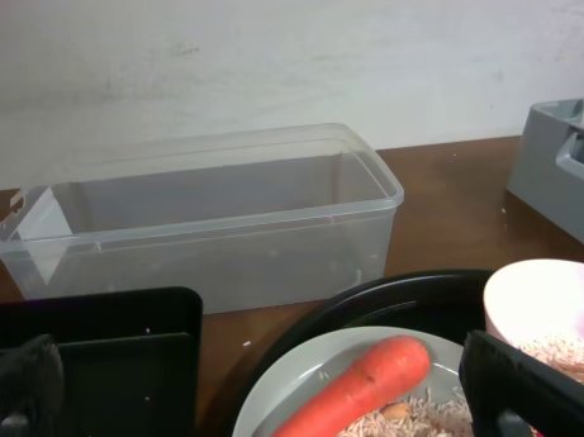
Splitting the photo into two halves along a vertical line through the gripper, is the orange carrot at column 388, row 371 found in the right or left part?
right
In an image editor, if I drag the gripper horizontally until it overlaps the orange carrot at column 388, row 371, which direction, left or right, do I drag?
right
If the shallow black rectangular tray at column 127, row 335 were slid sideways to the nearer side edge of the photo, which edge would it reach, right or left?
left
To tow the shallow black rectangular tray at column 127, row 335 further from the centre of the photo, which side of it should the rope be tied to, left or right?
left
